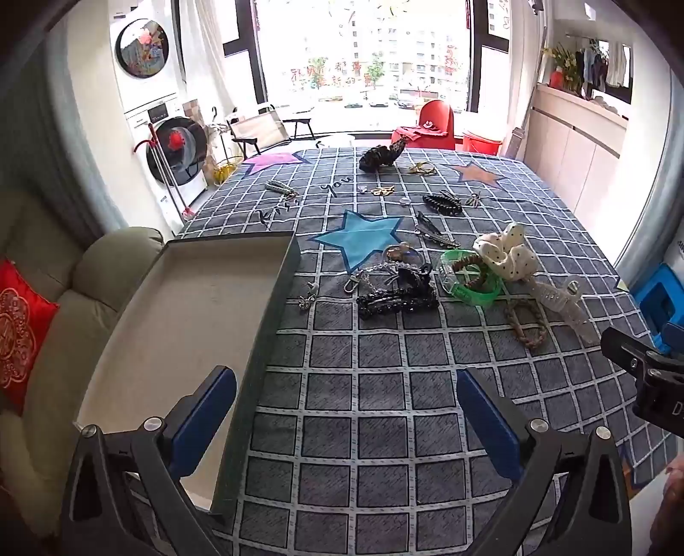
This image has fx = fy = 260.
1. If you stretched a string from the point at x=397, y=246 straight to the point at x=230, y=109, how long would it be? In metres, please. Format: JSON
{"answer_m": 2.11}
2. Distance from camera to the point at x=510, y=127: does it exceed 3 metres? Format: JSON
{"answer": false}
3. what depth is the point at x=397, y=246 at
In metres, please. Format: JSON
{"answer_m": 0.31}
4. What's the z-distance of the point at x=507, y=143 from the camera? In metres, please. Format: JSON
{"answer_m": 1.56}
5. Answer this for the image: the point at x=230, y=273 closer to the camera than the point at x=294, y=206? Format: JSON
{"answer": true}
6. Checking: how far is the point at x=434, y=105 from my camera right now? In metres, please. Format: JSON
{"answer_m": 1.44}
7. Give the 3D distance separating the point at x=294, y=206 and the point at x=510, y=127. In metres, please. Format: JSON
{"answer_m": 2.08}
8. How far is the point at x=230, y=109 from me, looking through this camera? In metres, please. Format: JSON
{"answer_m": 1.57}
